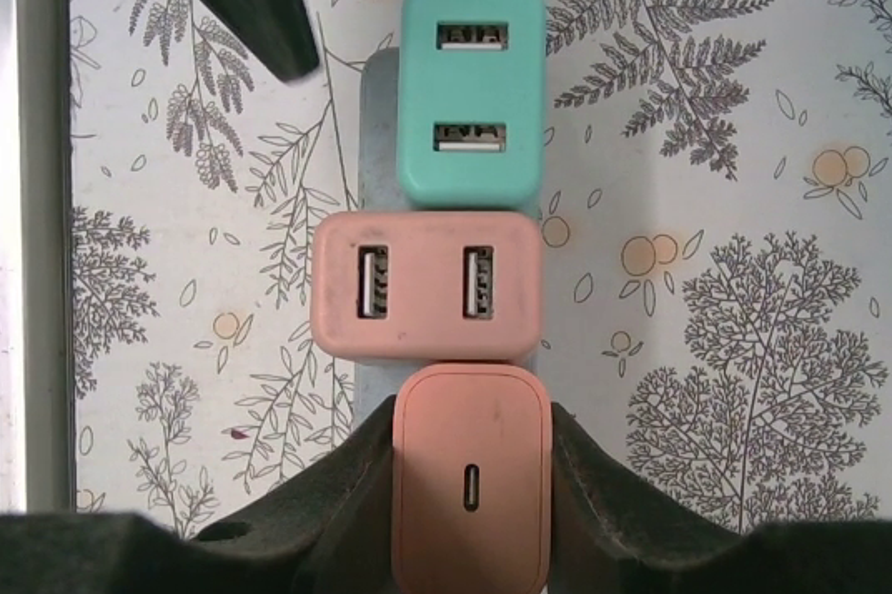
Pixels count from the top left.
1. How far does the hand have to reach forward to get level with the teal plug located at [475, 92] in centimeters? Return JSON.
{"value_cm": 2.2}
